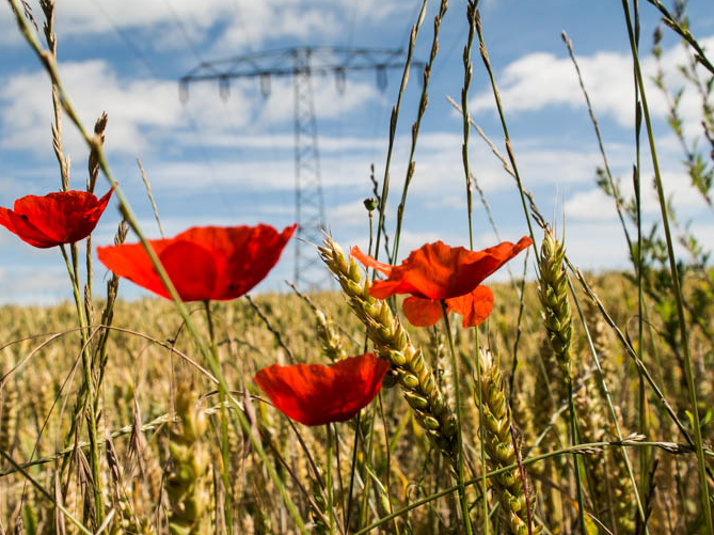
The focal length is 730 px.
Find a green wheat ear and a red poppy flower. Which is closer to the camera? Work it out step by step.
Green wheat ear: at (395, 350), depth ≈ 27.6 cm
Red poppy flower: at (203, 261), depth ≈ 22.8 cm
Compare the depths: 22.8 < 27.6
Closer to the camera: red poppy flower
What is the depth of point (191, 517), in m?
0.198
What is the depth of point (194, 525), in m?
0.198
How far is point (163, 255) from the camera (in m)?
0.227
